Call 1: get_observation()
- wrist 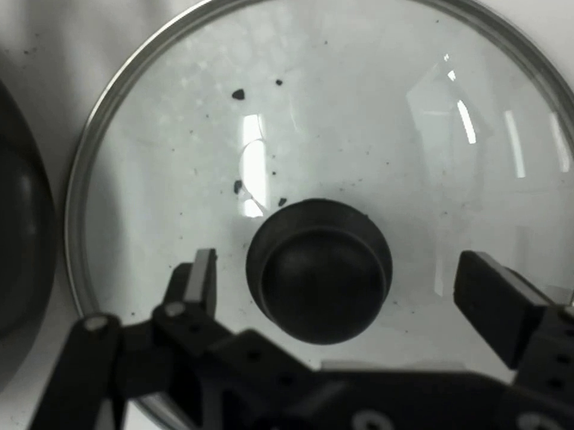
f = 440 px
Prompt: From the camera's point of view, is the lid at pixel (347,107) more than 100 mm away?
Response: Yep.

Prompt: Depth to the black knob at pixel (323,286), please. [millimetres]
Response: About 162 mm.

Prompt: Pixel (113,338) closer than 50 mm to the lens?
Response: Nope.

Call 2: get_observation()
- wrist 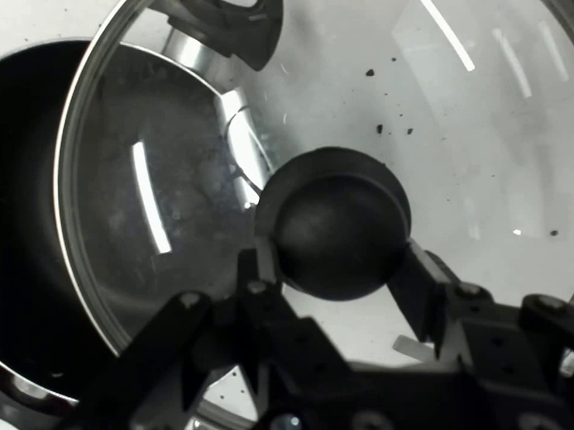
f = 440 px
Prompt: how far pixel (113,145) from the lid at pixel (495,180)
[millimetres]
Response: About 289 mm.

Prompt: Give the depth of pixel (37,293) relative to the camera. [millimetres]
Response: About 365 mm.

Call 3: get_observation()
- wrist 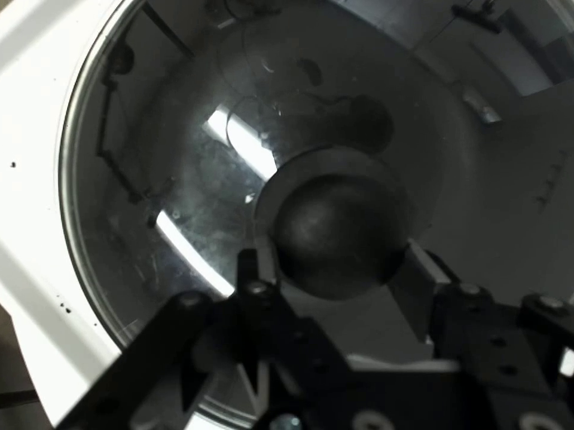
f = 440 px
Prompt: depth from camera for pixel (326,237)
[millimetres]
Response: About 150 mm.

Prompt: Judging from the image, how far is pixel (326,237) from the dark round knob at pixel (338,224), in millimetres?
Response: About 6 mm.

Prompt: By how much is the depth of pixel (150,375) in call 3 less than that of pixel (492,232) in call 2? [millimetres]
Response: 278 mm.

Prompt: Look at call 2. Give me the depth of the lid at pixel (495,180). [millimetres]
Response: About 358 mm.

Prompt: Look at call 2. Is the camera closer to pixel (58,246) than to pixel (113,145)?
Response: Nope.

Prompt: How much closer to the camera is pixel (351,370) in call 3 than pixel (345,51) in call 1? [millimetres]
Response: 110 mm.

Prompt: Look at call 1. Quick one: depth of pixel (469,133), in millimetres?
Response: About 203 mm.

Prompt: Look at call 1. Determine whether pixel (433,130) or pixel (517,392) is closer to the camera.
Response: Pixel (517,392).

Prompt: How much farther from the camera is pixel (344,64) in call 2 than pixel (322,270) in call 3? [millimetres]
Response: 190 mm.

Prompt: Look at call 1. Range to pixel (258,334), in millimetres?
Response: About 100 mm.

